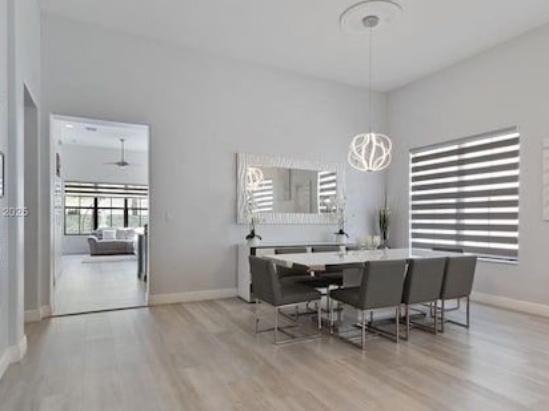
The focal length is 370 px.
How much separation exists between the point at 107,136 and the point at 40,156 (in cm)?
599

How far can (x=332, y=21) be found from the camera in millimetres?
4277

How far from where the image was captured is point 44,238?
13.6 ft

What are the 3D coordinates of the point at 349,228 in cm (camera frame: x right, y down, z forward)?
(126, 38, 619)

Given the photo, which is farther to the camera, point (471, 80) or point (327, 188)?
point (327, 188)

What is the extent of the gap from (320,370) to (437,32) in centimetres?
405

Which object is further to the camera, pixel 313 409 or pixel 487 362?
pixel 487 362

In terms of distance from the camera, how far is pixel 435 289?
11.4 ft

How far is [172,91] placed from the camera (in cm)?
493

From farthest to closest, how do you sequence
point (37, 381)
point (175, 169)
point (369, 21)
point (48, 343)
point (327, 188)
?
point (327, 188)
point (175, 169)
point (369, 21)
point (48, 343)
point (37, 381)

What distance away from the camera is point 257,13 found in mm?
4163

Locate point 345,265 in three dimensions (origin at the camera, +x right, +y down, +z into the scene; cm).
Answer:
(63, 53, 325)

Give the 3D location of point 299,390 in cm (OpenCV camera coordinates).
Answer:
(16, 119, 238)

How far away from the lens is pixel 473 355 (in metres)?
2.96

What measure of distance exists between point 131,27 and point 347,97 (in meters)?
3.40

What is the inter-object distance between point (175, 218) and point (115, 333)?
1662mm

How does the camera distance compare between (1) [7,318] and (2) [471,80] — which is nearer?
(1) [7,318]

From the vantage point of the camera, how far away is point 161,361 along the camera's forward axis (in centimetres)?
290

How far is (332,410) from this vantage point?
2124 mm

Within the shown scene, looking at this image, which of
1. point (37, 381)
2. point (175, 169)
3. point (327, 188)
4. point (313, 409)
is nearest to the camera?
point (313, 409)

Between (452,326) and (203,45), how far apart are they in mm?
4497

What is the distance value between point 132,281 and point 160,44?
3894mm

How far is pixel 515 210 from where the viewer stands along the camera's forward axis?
4531 millimetres
